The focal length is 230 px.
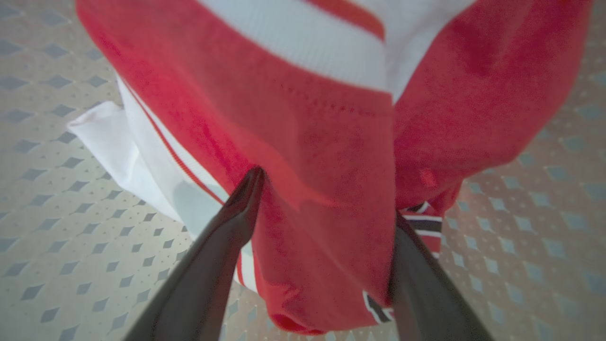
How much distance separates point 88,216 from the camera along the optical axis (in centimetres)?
10.8

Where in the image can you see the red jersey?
[326,180]

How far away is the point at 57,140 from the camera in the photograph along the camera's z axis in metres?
0.091

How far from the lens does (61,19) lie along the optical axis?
7.9 centimetres

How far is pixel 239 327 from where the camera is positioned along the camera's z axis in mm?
138

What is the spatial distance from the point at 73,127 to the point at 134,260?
0.077 m

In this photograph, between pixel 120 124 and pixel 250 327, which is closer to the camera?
pixel 120 124

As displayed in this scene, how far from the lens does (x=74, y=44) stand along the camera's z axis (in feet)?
0.281

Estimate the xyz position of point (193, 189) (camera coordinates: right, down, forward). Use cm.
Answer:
(-5.5, 1.3, 11.7)

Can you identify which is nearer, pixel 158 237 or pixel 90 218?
pixel 90 218

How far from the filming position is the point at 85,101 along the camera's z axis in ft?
0.316

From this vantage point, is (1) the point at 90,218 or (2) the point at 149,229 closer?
(1) the point at 90,218

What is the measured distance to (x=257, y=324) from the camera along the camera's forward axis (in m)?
0.143

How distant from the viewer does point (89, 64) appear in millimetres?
93

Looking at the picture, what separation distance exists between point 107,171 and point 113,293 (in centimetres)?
6.3

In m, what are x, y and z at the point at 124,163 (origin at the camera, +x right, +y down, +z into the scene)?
(-0.092, 0.000, 0.117)
